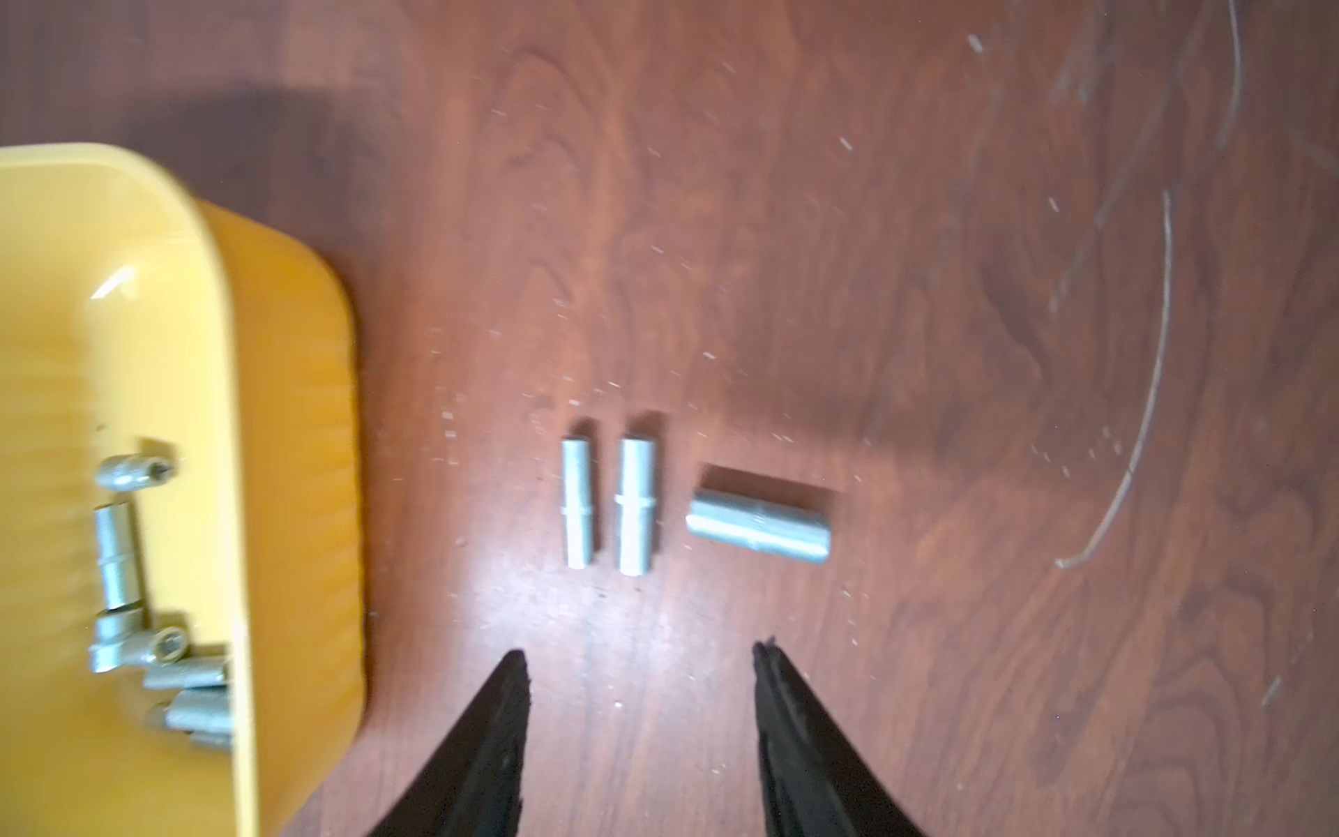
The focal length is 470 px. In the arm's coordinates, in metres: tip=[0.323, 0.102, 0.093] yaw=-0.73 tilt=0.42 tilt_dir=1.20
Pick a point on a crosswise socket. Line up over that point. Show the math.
Crosswise socket: pixel (757, 525)
Spot straight below the gripper: (689, 538)
Offset right in the picture ≈ 0.024 m
Offset up in the picture ≈ 0.011 m
Picture right, in the arm's axes = (cos(yaw), sin(yaw)) = (cos(-0.73), sin(-0.73)) = (0.745, -0.667)
Picture up, in the arm's axes = (-sin(yaw), cos(yaw)) = (0.667, 0.745)
Move = offset right · picture right + offset up · picture up = 0.024 · (0.745, -0.667) + 0.011 · (0.667, 0.745) = (0.025, -0.008) m
New position = tip + move = (0.323, 0.102) + (0.025, -0.008) = (0.348, 0.094) m
Distance to move = √(0.025² + (-0.008)²) = 0.026 m
Lined up already (within 0.02 m)? 0.026 ≥ 0.02, so no
